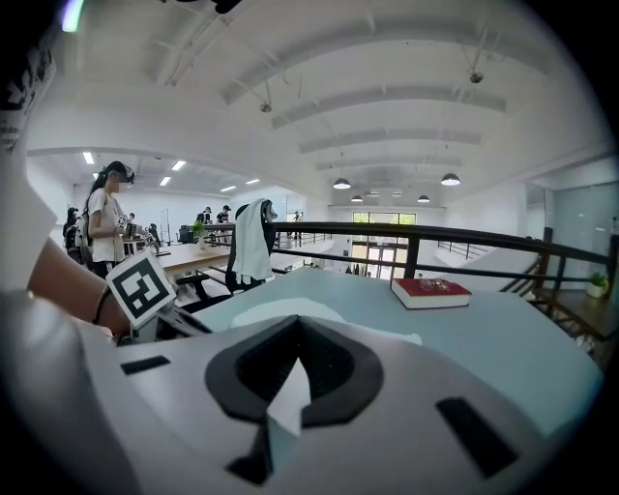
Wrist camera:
**Question:** Where in the image do you see a dark railing, and how far from the camera (in feet)?
**Answer:** (435, 233), 2.0 feet

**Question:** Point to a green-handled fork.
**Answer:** There isn't a green-handled fork in this view.

**Question:** Let me know the depth of the point at (413, 245). Tell me briefly.
**Answer:** The camera is 2.4 feet from the point at (413, 245).

**Question:** closer one? the point at (316, 126) / the point at (200, 130)
Tell me briefly.
**Answer:** The closer one is the point at (200, 130).

